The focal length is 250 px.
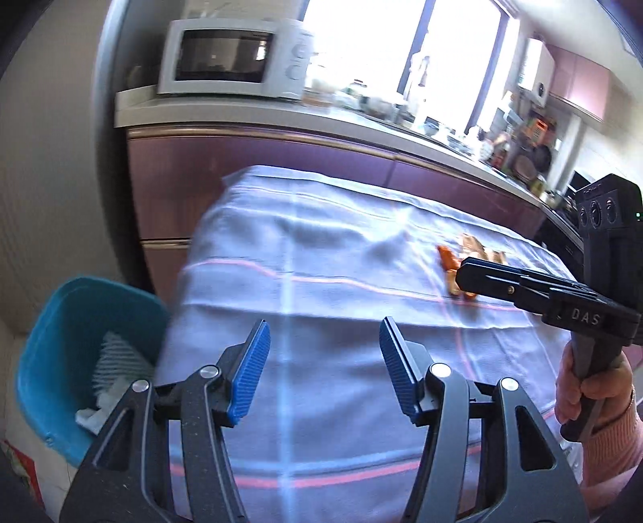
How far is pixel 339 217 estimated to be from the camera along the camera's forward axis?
1.009 feet

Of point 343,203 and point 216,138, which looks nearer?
point 343,203

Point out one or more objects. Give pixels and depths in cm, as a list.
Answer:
- striped tablecloth (322, 282): 21.3 cm

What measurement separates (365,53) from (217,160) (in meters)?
1.055

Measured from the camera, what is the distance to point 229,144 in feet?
1.612

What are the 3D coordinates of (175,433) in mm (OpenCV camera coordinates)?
(-80, 93, 90)

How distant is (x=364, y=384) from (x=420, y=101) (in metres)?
1.365

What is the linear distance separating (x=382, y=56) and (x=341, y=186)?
1188 millimetres

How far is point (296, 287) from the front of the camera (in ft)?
0.659

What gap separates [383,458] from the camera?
111 millimetres

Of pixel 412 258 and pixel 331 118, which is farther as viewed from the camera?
pixel 331 118

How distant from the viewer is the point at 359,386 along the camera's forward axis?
147 millimetres

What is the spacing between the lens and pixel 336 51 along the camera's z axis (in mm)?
897

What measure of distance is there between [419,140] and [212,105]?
0.673 metres

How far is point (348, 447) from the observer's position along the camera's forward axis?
0.371 feet

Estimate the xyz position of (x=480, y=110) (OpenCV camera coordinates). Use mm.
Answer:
(1193, -1144, 1356)

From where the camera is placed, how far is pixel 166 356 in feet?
0.406

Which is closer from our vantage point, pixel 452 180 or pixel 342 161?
pixel 342 161
